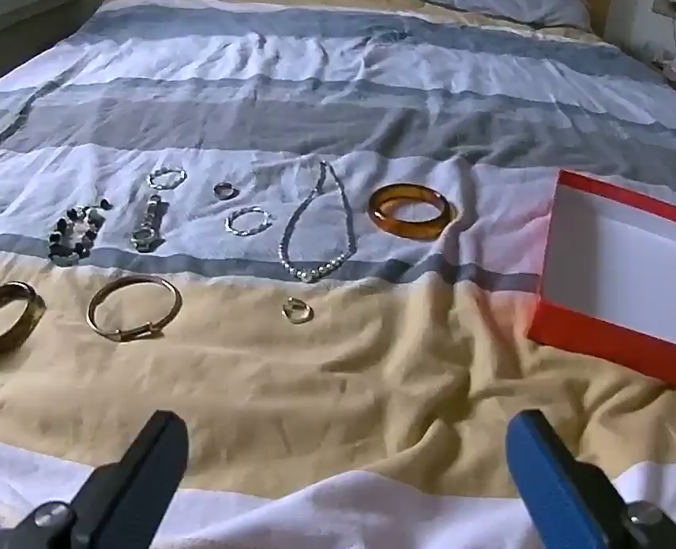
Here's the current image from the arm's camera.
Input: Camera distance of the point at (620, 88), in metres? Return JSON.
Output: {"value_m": 0.840}
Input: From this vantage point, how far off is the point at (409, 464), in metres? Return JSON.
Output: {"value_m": 0.233}
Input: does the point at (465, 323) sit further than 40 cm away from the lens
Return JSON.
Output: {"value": false}
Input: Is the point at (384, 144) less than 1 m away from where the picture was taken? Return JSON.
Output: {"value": true}
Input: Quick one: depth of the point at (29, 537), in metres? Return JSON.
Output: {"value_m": 0.059}
